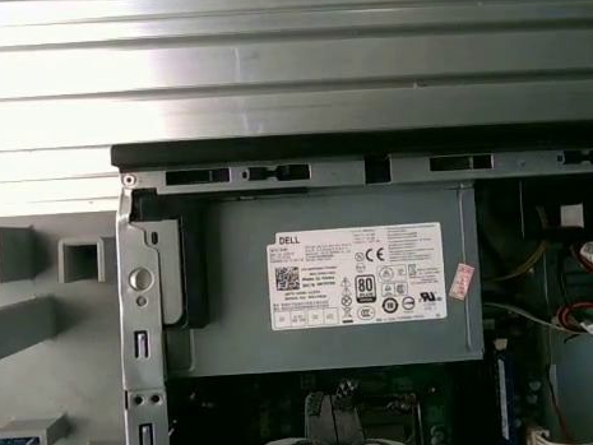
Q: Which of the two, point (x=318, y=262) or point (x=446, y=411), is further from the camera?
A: point (x=446, y=411)
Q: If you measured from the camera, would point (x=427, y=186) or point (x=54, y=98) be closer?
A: point (x=427, y=186)
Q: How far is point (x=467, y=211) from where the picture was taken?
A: approx. 22.3 cm
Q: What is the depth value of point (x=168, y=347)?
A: approx. 21.9 cm
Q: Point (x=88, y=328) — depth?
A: approx. 37.1 cm
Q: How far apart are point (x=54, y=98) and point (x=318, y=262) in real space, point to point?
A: approx. 27.2 cm
